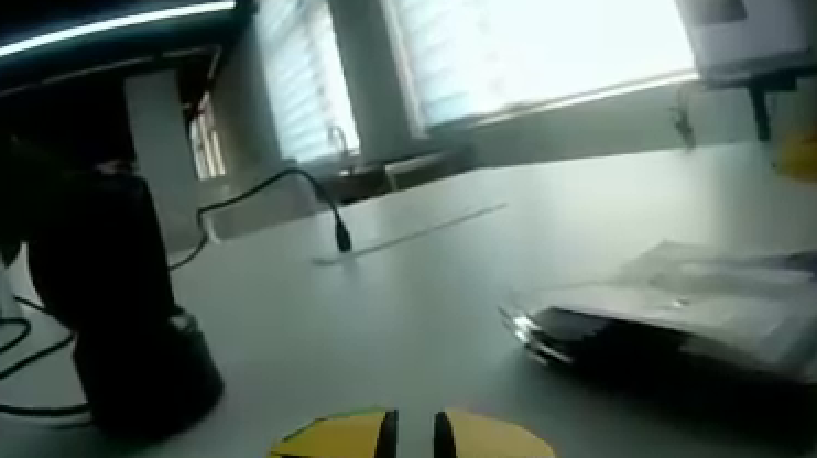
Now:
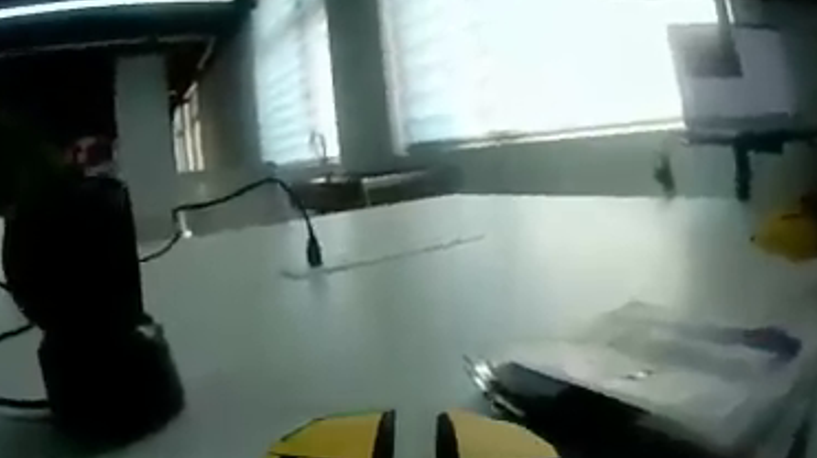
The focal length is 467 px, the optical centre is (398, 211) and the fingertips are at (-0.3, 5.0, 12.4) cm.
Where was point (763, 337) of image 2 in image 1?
[798, 261]
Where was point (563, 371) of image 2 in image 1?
[603, 309]
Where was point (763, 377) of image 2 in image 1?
[803, 296]
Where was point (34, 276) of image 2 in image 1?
[59, 282]
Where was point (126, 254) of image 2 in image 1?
[152, 249]
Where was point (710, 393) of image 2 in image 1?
[752, 314]
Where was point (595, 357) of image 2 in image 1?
[633, 294]
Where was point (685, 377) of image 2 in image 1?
[726, 302]
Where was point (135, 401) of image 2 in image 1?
[173, 395]
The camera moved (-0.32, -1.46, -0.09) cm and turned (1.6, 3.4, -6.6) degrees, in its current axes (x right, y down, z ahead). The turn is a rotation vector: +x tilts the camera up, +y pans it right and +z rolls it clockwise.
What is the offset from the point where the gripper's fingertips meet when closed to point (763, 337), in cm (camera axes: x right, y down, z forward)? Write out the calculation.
Match in image 1: (798, 261)
Lens distortion: too large to triangulate
Estimated depth ~ 18.8 cm
Right of the camera ~ 19.8 cm
Down from the camera ~ 6.9 cm
Offset = (right, down, depth) - fingertips = (19.8, 6.9, 18.8) - (-0.3, 5.0, 12.4) = (20.1, 1.9, 6.4) cm
If I closed now, would that point be between the fingertips? no
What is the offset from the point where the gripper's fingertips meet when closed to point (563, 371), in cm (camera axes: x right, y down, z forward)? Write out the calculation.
Match in image 1: (603, 309)
Lens distortion: too large to triangulate
Estimated depth ~ 19.8 cm
Right of the camera ~ 7.7 cm
Down from the camera ~ 7.5 cm
Offset = (right, down, depth) - fingertips = (7.7, 7.5, 19.8) - (-0.3, 5.0, 12.4) = (8.0, 2.5, 7.4) cm
If I closed now, would that point be between the fingertips? no
